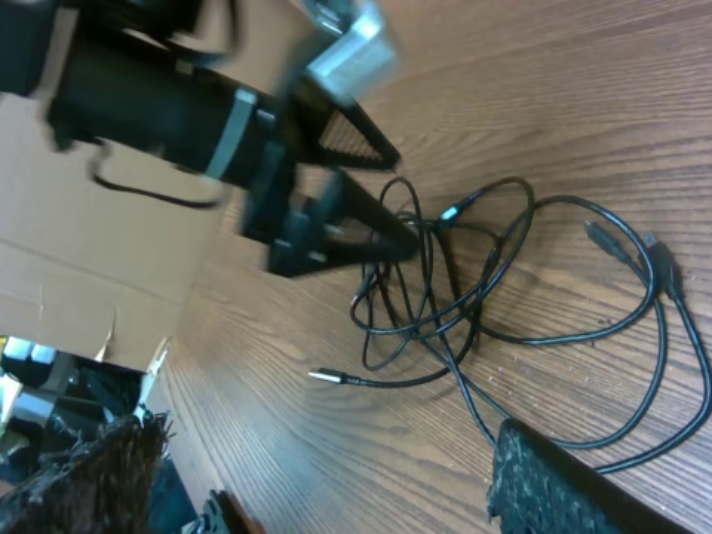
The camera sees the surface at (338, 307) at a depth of 56 cm.
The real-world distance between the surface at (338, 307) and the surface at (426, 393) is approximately 17 cm.
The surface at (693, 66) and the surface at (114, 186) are 86 cm apart.
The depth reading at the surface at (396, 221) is 26 cm.
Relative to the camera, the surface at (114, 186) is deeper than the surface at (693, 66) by 52 cm.
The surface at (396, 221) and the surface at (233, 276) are 60 cm apart.
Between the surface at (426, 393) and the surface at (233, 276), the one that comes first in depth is the surface at (426, 393).
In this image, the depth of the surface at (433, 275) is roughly 46 cm.
